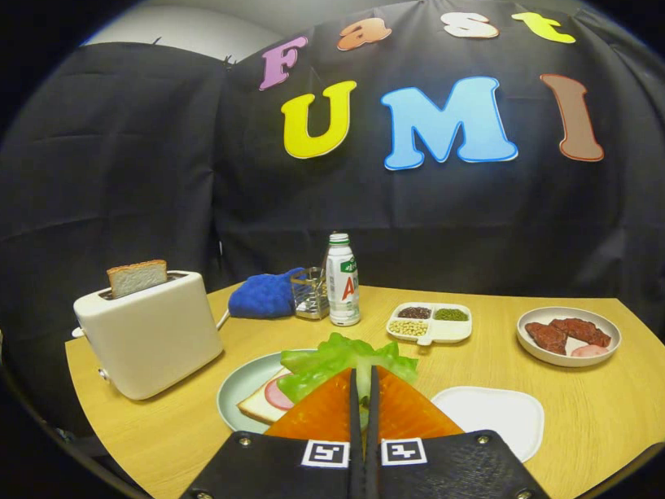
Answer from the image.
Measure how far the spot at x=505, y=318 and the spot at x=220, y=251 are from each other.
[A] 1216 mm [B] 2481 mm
A

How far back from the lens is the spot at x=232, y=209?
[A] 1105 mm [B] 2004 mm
A

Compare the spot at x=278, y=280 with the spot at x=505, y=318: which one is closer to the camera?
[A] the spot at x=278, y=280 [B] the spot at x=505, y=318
B

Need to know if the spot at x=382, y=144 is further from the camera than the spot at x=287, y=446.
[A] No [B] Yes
B

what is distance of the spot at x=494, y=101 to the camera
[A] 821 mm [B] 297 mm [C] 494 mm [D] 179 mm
C

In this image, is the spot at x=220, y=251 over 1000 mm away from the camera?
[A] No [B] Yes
B

